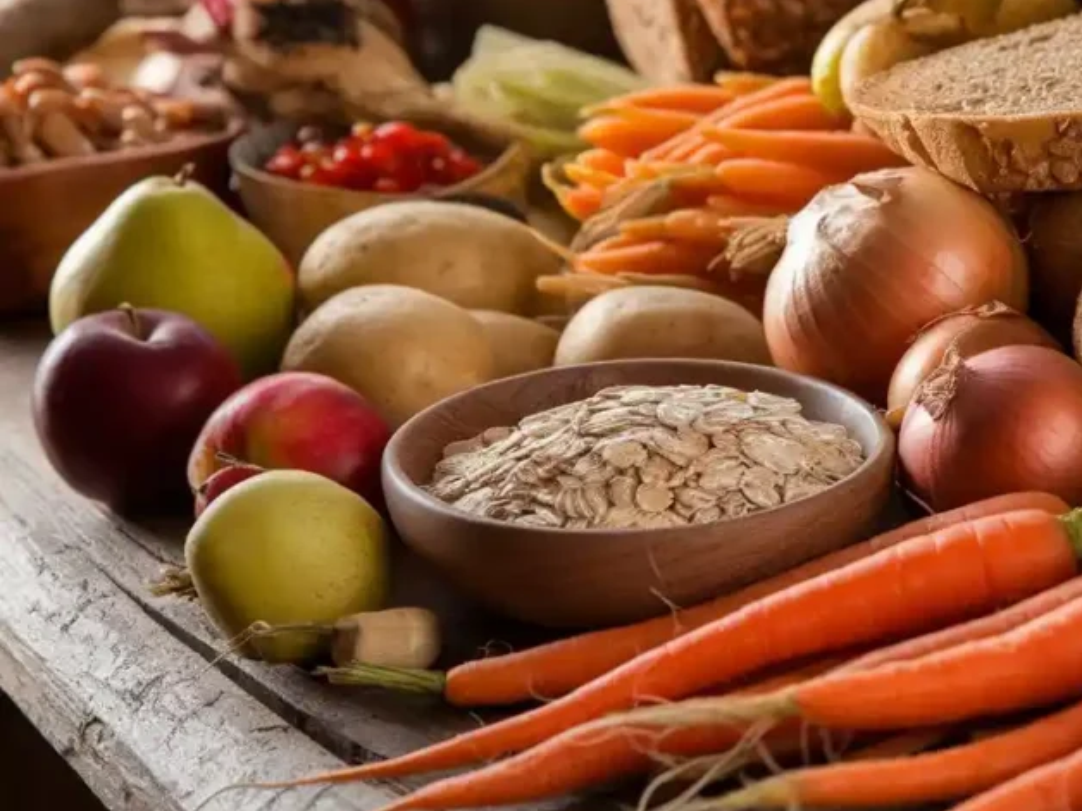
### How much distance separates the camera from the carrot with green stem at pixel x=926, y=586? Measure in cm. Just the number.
77.1

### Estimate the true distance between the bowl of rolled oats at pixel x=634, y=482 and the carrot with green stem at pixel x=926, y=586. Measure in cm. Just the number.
8.6

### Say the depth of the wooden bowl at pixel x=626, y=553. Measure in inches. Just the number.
30.7

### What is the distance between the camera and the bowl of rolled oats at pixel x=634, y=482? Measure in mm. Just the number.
802

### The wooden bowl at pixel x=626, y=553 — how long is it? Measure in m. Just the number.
0.130

